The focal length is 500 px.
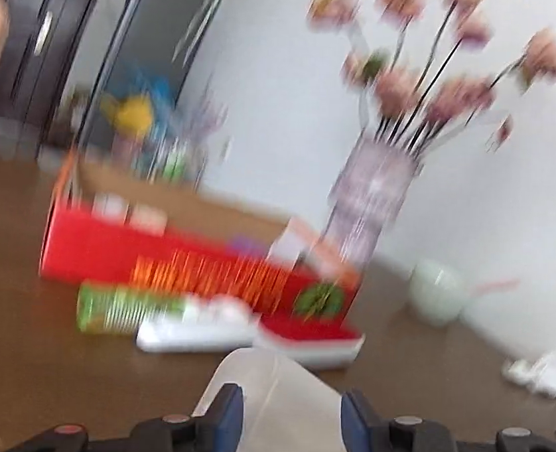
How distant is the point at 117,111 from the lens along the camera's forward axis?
2.793 meters

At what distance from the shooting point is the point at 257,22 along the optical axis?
2.317 metres

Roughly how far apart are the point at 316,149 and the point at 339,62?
0.302 metres

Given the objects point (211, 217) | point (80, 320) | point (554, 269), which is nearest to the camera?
point (80, 320)

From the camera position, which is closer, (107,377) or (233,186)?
(107,377)

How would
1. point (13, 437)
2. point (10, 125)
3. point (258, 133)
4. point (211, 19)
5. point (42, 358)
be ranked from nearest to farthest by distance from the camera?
point (13, 437) < point (42, 358) < point (258, 133) < point (211, 19) < point (10, 125)

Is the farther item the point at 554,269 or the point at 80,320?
the point at 554,269

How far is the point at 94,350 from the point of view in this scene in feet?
1.108

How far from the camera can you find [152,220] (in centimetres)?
58.4

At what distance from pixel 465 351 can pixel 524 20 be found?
0.718 metres

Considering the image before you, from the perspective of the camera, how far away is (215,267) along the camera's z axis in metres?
0.464

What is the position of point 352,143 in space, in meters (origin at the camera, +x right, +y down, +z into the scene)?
(0.209, -0.234, 1.381)

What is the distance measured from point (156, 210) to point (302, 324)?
0.934 feet

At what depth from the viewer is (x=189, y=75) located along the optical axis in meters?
3.161

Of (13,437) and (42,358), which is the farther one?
(42,358)

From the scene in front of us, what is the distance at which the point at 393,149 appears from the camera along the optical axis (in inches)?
33.26

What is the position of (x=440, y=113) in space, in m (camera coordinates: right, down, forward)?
(0.261, -0.188, 0.765)

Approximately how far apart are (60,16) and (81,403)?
4.779m

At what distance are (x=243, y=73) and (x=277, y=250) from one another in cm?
176.8

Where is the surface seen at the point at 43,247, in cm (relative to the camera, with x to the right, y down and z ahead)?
(-22.0, 1.6, 42.8)

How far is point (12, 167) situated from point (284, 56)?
1.467 metres

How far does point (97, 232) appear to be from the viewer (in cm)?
41.4

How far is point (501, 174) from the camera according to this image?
2.919ft
